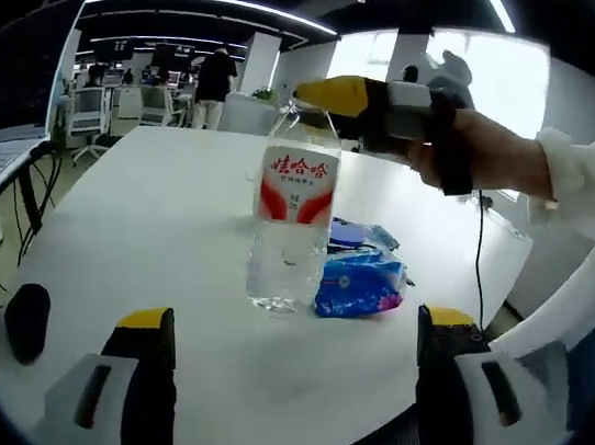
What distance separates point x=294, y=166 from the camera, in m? 0.147
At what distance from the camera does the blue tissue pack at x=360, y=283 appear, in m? 0.304
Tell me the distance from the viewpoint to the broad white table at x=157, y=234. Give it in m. 0.318
